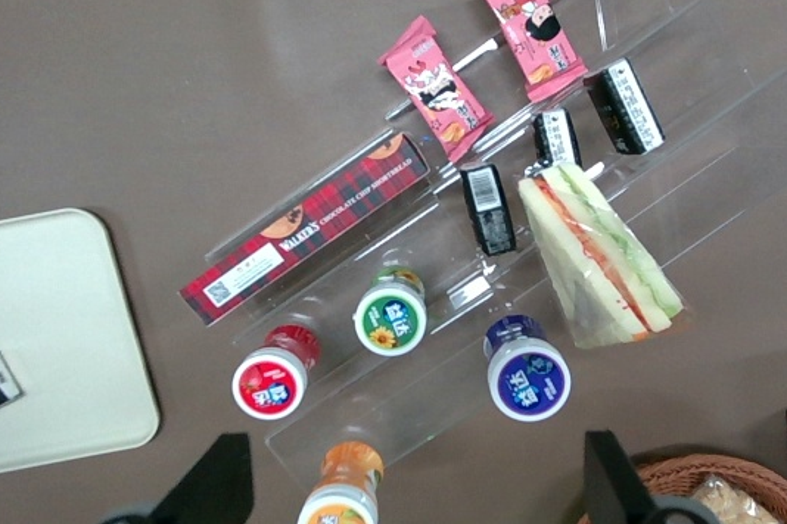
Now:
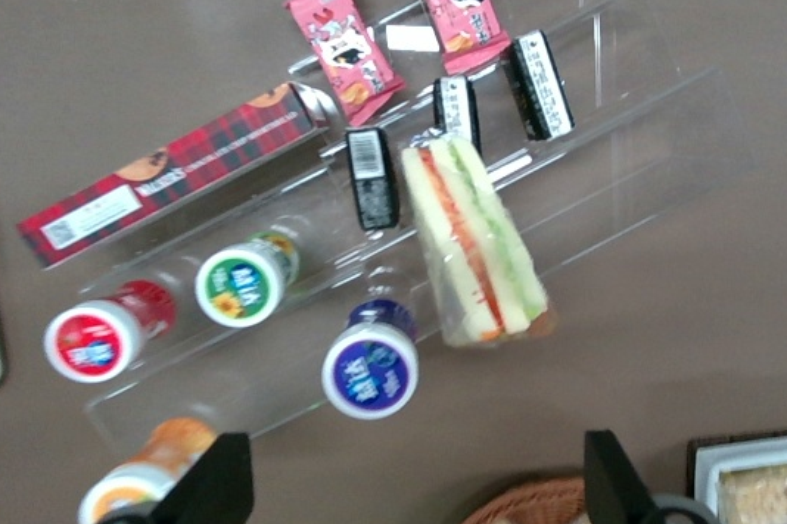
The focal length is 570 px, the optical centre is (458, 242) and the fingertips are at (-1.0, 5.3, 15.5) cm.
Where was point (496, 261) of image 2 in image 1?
[630, 270]
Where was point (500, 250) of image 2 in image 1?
[630, 261]
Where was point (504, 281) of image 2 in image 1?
[641, 288]
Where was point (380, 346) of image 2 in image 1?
[538, 357]
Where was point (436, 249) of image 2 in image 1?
[573, 266]
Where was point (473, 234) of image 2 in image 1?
[603, 249]
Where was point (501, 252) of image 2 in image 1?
[632, 262]
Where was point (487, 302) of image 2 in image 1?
[630, 308]
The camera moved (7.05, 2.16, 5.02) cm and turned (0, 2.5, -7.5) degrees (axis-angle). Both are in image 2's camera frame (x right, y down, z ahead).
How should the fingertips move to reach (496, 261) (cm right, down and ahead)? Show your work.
In image 1: (630, 270)
Lens distortion: small
Corrected for the turn = (630, 270) rotated by (0, -2.5, 7.5) degrees = (598, 290)
Disparity in x = 598 - 496 = 102 px
Pixels from centre = 598 - 458 = 140 px
Depth = (focal length * move right - pixels from centre * move ahead) / disparity = (570 * 7.05 - 140 * 5.02) / 102 = (4018.5 - 702.8) / 102 = 3315.7 / 102 = 32.5 cm
Right of the camera = (x - centre x) * depth / focal length = (496 - 458) * 32.5 / 570 = 2.2 cm
Down from the camera = (y - centre y) * depth / focal length = (261 - 242) * 32.5 / 570 = 1.1 cm
From the fingertips = (right, down, depth) - fingertips = (2.2, 1.1, 32.5) - (-1.0, 5.3, 15.5) = (3.2, -4.2, 17.0) cm
Between the fingers? no
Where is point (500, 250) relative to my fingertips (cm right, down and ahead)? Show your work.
In image 1: (630, 261)
Lens distortion: small
Corrected for the turn = (630, 261) rotated by (0, -2.5, 7.5) degrees = (599, 281)
Disparity in x = 599 - 500 = 99 px
Pixels from centre = 599 - 458 = 141 px
Depth = (focal length * move right - pixels from centre * move ahead) / disparity = (570 * 7.05 - 141 * 5.02) / 99 = (4018.5 - 707.82) / 99 = 3310.68 / 99 = 33.4 cm
Right of the camera = (x - centre x) * depth / focal length = (500 - 458) * 33.4 / 570 = 2.5 cm
Down from the camera = (y - centre y) * depth / focal length = (250 - 242) * 33.4 / 570 = 0.5 cm
From the fingertips = (right, down, depth) - fingertips = (2.5, 0.5, 33.4) - (-1.0, 5.3, 15.5) = (3.5, -4.8, 17.9) cm
Between the fingers? no
